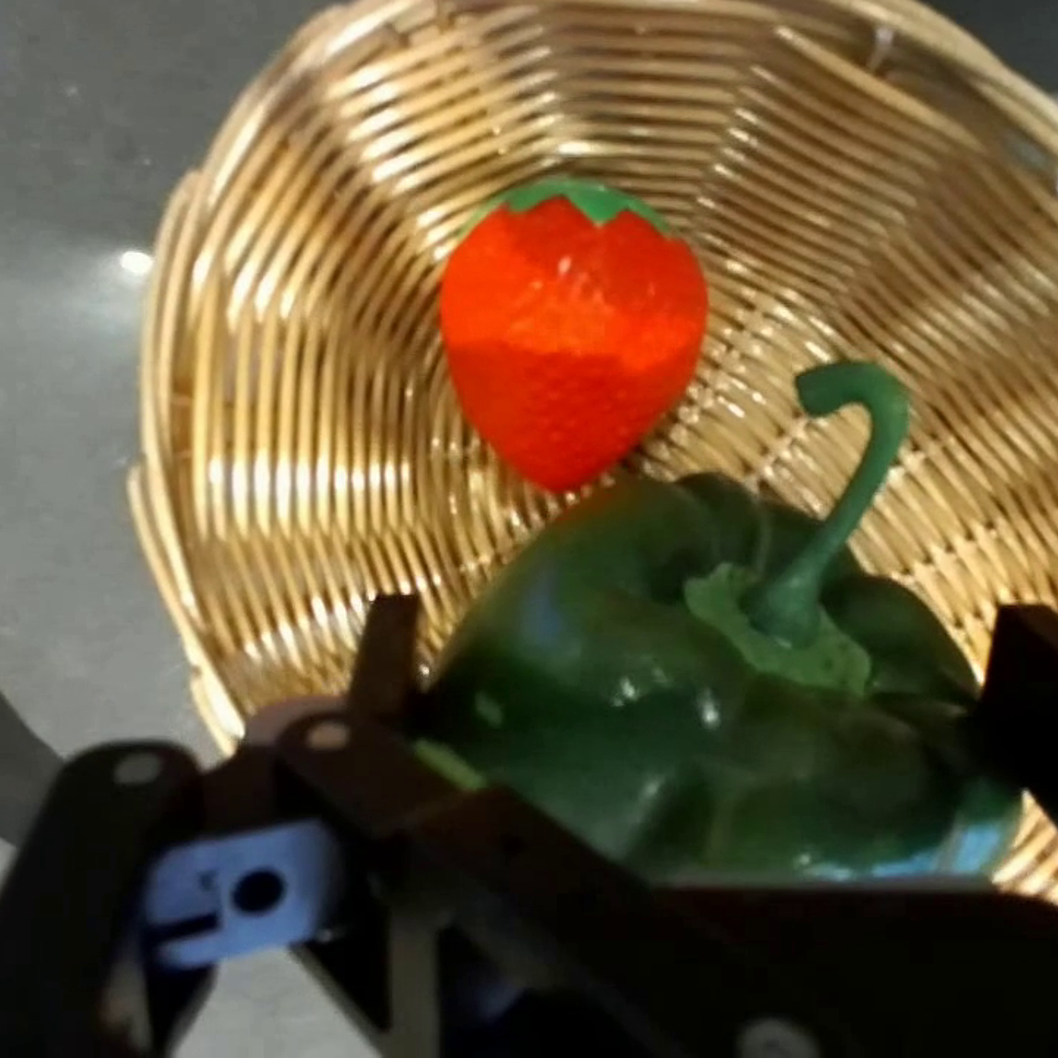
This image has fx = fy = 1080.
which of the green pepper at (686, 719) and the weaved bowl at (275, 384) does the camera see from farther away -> weaved bowl
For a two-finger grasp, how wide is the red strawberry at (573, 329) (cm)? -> 4.4
